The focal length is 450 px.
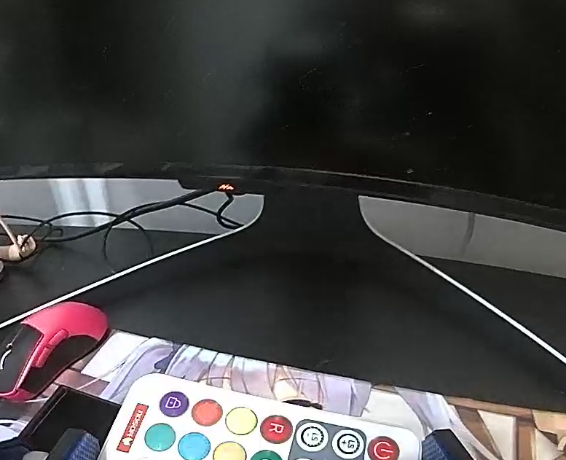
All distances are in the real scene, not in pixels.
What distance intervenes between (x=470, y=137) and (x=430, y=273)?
182mm

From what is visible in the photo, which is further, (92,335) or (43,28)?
(92,335)

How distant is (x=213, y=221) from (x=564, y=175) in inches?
14.89

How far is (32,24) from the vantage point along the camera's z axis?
243mm

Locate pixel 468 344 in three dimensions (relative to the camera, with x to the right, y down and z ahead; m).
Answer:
(0.143, 0.082, 0.313)

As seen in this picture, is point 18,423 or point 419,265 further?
point 419,265

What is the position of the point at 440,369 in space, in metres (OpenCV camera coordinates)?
(0.114, 0.095, 0.294)

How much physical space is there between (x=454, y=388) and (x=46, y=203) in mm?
610

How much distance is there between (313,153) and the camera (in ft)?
0.766

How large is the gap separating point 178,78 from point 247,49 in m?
0.044

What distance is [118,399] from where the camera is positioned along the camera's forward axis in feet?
0.938

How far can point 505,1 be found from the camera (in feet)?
0.550

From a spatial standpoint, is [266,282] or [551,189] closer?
[551,189]

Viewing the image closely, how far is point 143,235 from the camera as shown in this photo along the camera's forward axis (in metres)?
0.525

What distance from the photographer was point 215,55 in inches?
8.82

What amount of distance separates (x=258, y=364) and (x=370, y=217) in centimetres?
20.1

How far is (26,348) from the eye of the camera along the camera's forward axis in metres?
0.288

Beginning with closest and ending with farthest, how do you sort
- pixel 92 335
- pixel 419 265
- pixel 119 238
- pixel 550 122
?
pixel 550 122, pixel 92 335, pixel 419 265, pixel 119 238

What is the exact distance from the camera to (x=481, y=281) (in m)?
0.392

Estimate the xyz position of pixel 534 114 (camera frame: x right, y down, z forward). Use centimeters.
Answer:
(11.9, -6.1, 18.6)

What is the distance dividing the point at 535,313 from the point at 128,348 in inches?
13.72

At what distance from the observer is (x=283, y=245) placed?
0.439m

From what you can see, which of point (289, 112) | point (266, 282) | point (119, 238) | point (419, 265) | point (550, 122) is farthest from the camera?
point (119, 238)
